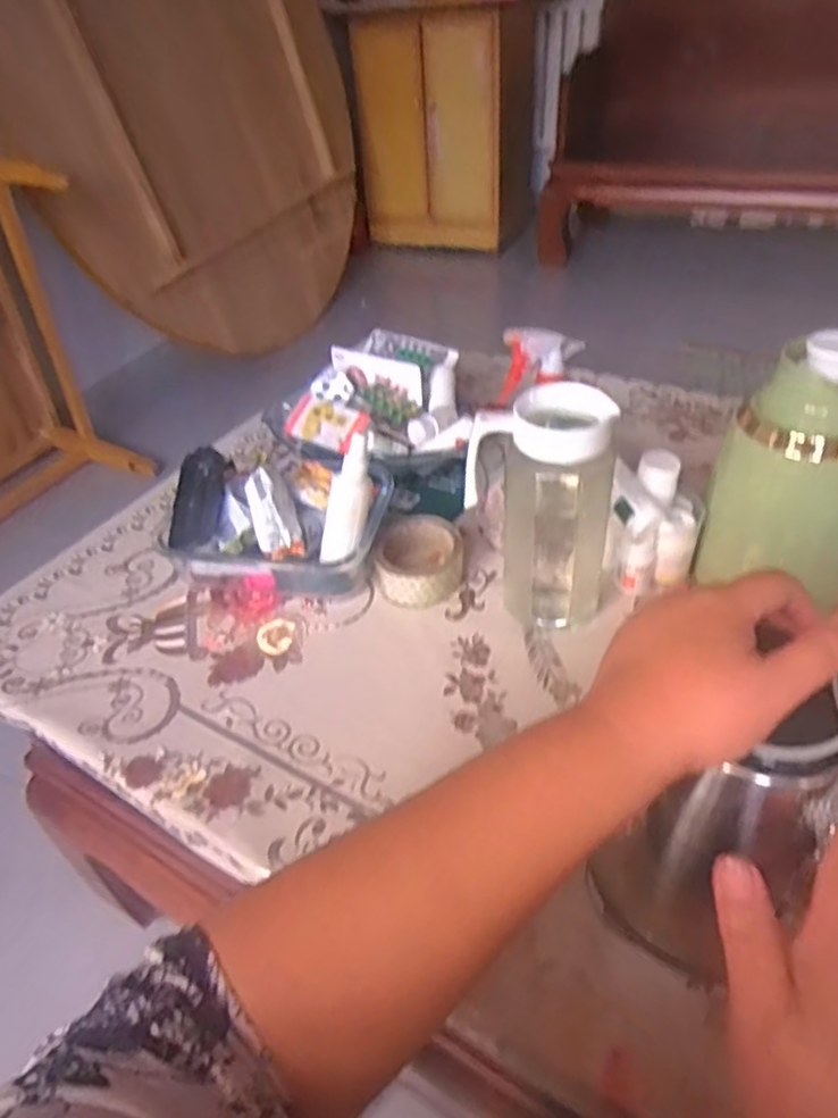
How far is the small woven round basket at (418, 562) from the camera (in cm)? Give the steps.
Opposite edges: (417, 515), (417, 609)
Physical size ≈ 9.4 cm
Size in the image = 609 - 515 = 94 px
Focal length ≈ 720 px
Distance = focal length * physical size / size in the image = 720 * 9.4 / 94 = 72.0 cm
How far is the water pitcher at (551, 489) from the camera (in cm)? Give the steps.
Opposite edges: (551, 381), (524, 625)
Physical size ≈ 20.9 cm
Size in the image = sqrt((551 - 524)^2 + (625 - 381)^2) = 245 px
Distance = focal length * physical size / size in the image = 720 * 20.9 / 245 = 61.4 cm
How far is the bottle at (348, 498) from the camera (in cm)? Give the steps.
Opposite edges: (363, 434), (335, 563)
Physical size ≈ 12.1 cm
Size in the image = sqrt((363 - 335)^2 + (563 - 434)^2) = 132 px
Distance = focal length * physical size / size in the image = 720 * 12.1 / 132 = 66.0 cm
